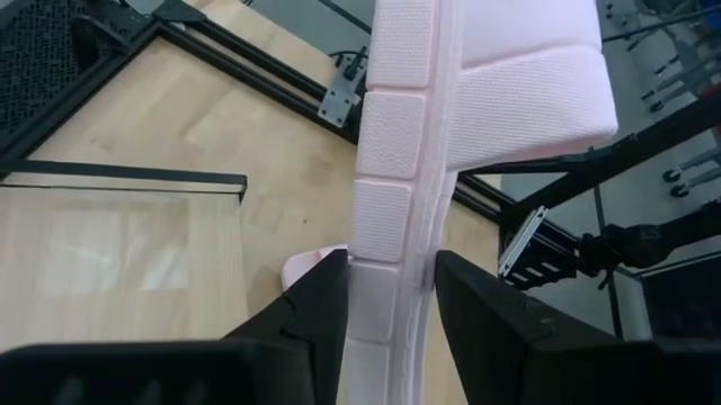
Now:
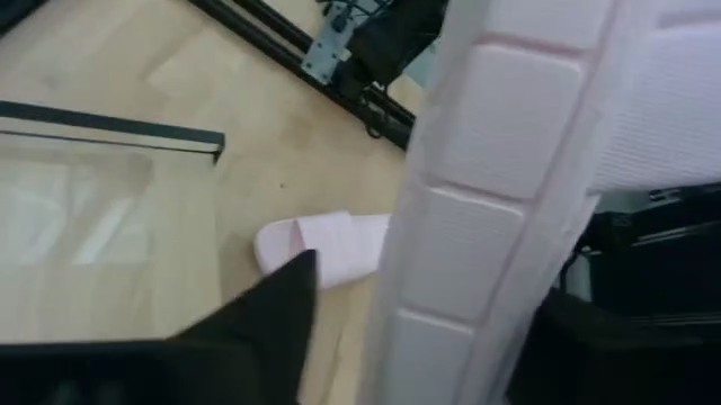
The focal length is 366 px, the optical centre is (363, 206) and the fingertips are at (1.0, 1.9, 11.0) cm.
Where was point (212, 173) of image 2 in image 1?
[238, 211]
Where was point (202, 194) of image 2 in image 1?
[230, 229]
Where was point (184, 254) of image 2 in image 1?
[215, 281]
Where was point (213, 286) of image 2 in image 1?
[241, 307]
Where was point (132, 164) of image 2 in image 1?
[171, 208]
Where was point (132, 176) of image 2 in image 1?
[171, 217]
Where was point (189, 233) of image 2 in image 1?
[220, 263]
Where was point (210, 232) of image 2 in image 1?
[238, 263]
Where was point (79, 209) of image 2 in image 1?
[130, 248]
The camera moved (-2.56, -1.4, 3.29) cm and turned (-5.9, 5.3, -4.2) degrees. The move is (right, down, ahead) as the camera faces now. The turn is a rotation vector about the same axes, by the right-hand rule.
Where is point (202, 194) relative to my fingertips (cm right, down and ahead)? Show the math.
Same point in image 1: (230, 229)
Lens distortion: small
With the camera's turn undone = (230, 229) rotated by (5.9, -5.3, 4.2) degrees = (190, 180)
Parallax in y = 180 − 194 = -14 px
Pixels from centre = 180 − 206 = -26 px
Depth = (focal length × move down − pixels from centre × move ahead) ÷ parallax = (366 × (-1.4) − (-26) × 3.29) ÷ (-14) = (-512.4 − (-85.54)) ÷ (-14) = -426.86 ÷ (-14) = 30.5 cm
Right of the camera = (x − centre x) × depth ÷ focal length = (202 − 363) × 30.5 ÷ 366 = -13.4 cm
Down from the camera = (y − centre y) × depth ÷ focal length = (194 − 206) × 30.5 ÷ 366 = -1.0 cm
From the fingertips = (right, down, depth) − fingertips = (-13.4, -1.0, 30.5) − (1.0, 1.9, 11.0) = (-14.4, -2.9, 19.5) cm
If I closed now, would that point be between the fingertips? no
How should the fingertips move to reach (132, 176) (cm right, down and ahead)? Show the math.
Same point in image 1: (171, 217)
Lens distortion: small
With the camera's turn undone = (171, 217) rotated by (5.9, -5.3, 4.2) degrees = (126, 163)
Parallax in y = 163 − 176 = -13 px
Pixels from centre = 163 − 206 = -43 px
Depth = (focal length × move down − pixels from centre × move ahead) ÷ parallax = (366 × (-1.4) − (-43) × 3.29) ÷ (-13) = (-512.4 − (-141.47)) ÷ (-13) = -370.93 ÷ (-13) = 28.5 cm
Right of the camera ≈ -18.2 cm
Down from the camera ≈ -2.4 cm
From the fingertips = (right, down, depth) − fingertips = (-18.2, -2.4, 28.5) − (1.0, 1.9, 11.0) = (-19.2, -4.3, 17.5) cm
If I closed now, would that point be between the fingertips? no
